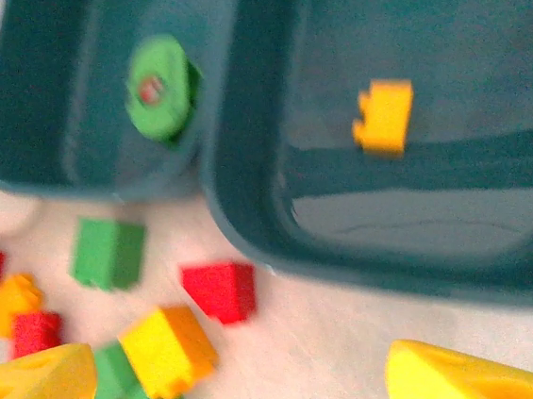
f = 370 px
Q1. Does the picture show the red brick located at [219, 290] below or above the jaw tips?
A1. above

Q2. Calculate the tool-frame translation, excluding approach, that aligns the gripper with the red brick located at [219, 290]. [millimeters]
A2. 9 mm left; 42 mm down

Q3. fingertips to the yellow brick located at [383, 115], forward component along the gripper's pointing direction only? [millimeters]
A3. 123 mm

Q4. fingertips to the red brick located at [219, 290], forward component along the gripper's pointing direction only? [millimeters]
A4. 87 mm

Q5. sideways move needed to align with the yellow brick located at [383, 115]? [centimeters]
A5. 7.3 cm right

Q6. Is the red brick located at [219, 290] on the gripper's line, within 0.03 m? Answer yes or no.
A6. no

